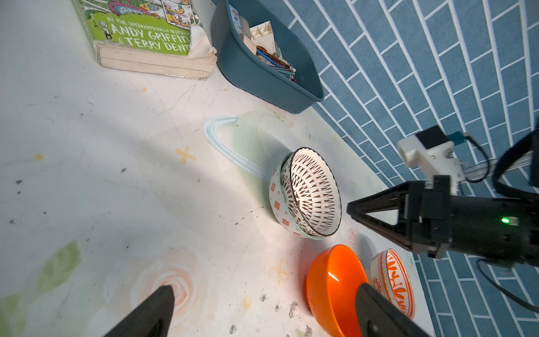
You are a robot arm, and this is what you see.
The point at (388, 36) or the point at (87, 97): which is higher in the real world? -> The point at (388, 36).
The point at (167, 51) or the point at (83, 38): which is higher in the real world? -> The point at (167, 51).
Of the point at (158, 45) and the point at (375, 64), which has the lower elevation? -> The point at (158, 45).
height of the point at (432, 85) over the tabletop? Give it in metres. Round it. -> About 0.23 metres.
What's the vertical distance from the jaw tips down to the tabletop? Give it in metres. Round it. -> About 0.12 metres.
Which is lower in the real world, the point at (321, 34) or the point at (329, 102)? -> The point at (329, 102).
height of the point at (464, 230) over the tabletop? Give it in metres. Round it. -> About 0.19 metres.
